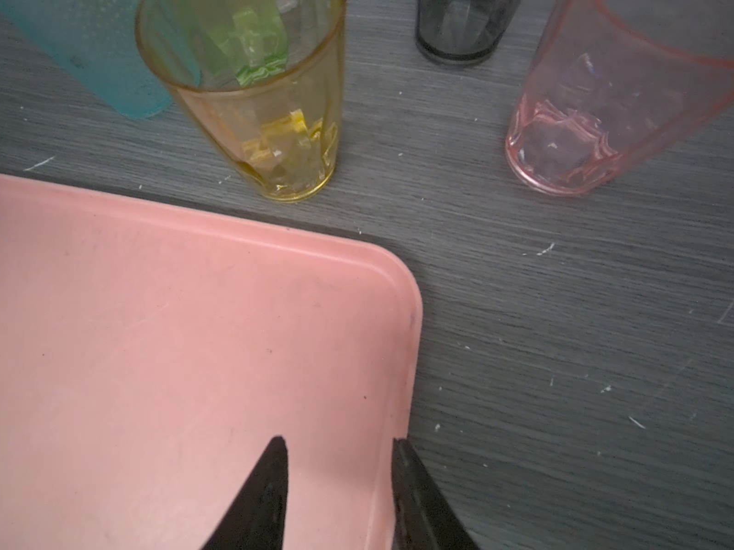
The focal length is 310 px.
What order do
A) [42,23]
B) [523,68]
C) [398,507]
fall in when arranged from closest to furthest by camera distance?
[398,507] → [42,23] → [523,68]

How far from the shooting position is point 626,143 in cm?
14.0

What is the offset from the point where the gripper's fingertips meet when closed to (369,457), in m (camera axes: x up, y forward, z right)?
(-0.033, 0.058, 0.009)

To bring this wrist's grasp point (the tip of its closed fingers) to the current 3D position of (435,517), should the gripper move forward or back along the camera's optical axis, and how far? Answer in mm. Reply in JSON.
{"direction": "back", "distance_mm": 29}

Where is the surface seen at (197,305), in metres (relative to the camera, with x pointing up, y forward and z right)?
(-0.017, 0.172, -0.099)

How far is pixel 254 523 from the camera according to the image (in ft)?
0.194

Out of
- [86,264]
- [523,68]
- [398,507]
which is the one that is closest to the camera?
[398,507]

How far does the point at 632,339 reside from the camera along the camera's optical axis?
16.9cm

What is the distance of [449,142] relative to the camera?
20.4 cm

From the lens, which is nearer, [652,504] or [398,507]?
[398,507]

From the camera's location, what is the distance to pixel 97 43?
15.9cm

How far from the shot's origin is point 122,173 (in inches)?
7.82

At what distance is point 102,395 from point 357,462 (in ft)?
0.467

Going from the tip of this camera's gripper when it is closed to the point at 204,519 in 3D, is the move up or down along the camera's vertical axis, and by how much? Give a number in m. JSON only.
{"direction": "down", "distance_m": 0.060}

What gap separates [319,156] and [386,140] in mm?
63

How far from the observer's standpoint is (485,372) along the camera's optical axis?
16.4 centimetres

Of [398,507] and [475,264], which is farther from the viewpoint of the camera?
[475,264]

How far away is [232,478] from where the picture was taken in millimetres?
148

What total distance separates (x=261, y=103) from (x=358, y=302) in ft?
0.334

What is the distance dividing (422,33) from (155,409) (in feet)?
0.895

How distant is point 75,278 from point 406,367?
0.205 meters

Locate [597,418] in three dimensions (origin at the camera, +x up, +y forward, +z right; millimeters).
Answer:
(-66, 159, 111)

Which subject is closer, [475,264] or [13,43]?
[475,264]

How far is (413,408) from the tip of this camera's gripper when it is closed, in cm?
7.4

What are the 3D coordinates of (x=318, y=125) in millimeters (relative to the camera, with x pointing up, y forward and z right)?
(63, 137, -23)

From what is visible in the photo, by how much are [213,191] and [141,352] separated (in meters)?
0.100

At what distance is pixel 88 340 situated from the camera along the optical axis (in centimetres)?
16.6
